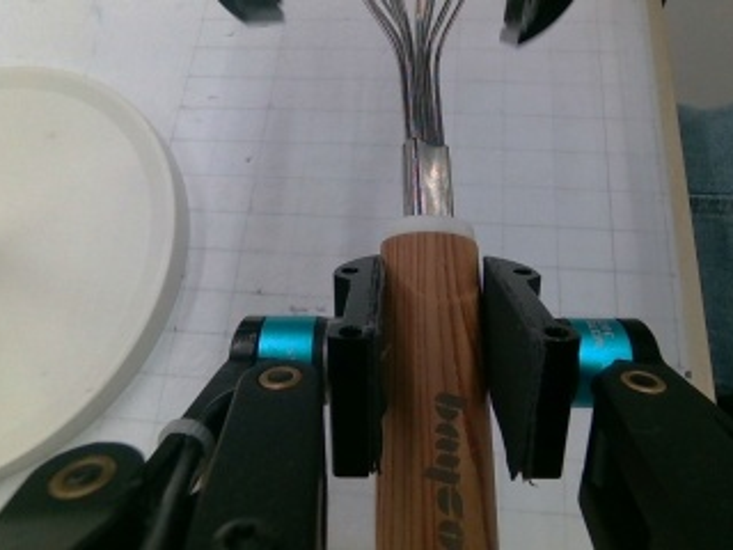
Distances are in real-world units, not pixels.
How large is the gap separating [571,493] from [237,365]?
0.534ft

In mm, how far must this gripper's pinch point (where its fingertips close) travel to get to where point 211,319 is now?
138

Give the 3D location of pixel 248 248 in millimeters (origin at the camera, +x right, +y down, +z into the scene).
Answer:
(-54, -12, 232)

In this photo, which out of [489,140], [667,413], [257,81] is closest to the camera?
[667,413]

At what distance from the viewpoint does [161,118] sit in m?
0.26

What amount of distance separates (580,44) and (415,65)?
18.8 cm

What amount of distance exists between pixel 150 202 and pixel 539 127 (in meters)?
0.19

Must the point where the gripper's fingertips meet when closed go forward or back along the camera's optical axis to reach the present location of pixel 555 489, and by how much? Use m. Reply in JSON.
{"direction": "forward", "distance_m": 0.073}

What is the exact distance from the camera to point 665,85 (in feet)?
0.77

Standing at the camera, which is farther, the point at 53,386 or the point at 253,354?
the point at 53,386

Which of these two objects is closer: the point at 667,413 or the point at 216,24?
the point at 667,413

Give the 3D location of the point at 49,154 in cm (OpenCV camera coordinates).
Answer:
(-15.5, -5.9, 24.8)

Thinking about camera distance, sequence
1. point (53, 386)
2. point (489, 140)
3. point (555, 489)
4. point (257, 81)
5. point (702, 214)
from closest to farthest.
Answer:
point (555, 489) < point (53, 386) < point (489, 140) < point (257, 81) < point (702, 214)

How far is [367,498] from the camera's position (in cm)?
19.3

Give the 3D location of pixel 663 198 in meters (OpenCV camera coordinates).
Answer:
(0.134, -0.035, 0.218)

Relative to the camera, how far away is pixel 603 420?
65 millimetres

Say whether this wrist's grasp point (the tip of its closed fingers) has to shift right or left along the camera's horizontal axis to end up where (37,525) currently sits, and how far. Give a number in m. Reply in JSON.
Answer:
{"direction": "left", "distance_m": 0.046}

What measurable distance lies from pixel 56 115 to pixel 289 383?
0.843 ft

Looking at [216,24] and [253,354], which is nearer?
[253,354]

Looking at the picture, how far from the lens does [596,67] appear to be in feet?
0.80

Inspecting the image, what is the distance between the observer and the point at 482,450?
0.08 meters

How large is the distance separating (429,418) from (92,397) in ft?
0.59

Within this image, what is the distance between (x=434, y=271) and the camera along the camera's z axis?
0.08 metres

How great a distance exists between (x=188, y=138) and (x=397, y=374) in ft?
0.71

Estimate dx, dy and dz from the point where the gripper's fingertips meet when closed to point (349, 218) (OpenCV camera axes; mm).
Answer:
(-22, -33, 118)

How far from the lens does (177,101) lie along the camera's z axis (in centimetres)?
26.4

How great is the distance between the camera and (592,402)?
71mm
